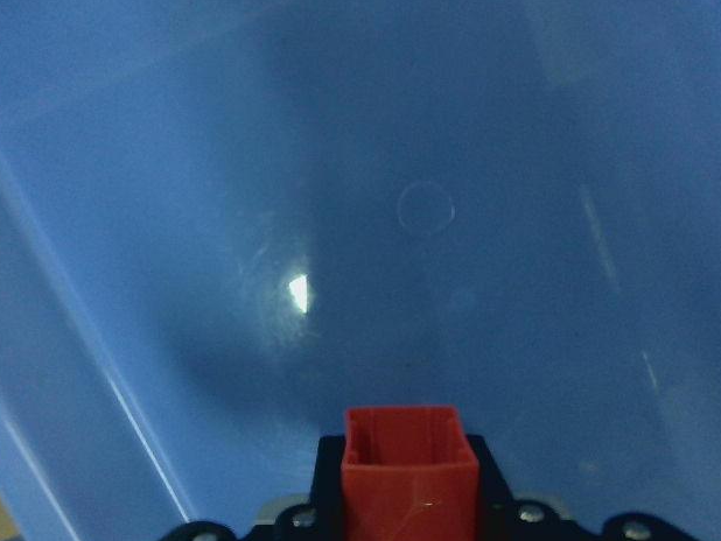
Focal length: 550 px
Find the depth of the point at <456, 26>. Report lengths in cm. around 15.4 cm
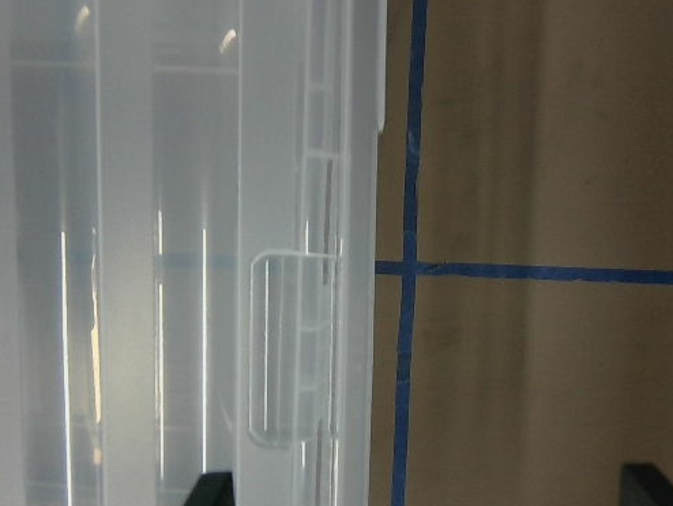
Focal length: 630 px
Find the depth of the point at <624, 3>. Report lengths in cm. around 41.4 cm
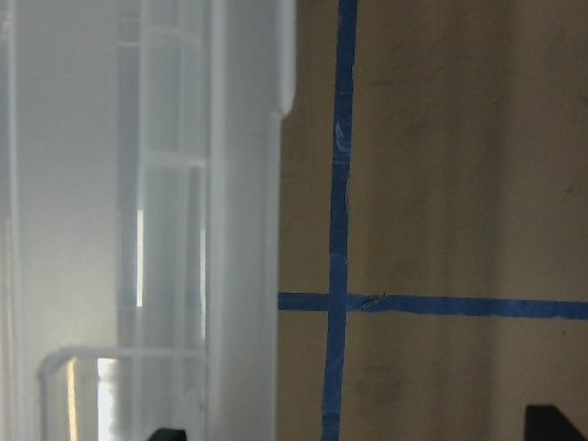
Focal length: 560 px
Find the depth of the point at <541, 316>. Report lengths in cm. around 30.2 cm
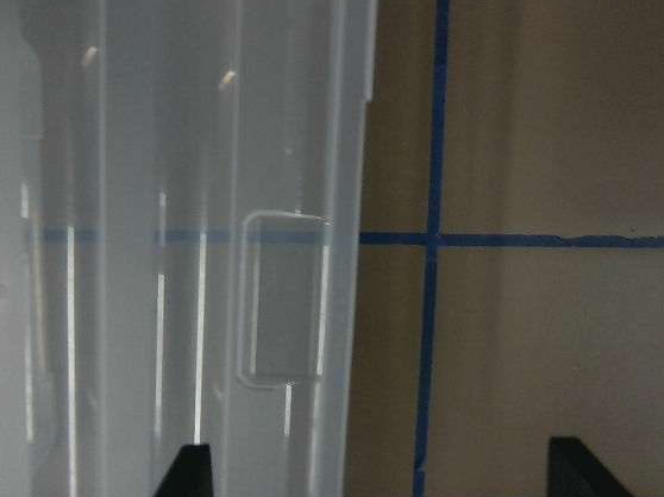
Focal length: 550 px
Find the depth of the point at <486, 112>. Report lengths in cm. around 42.7 cm
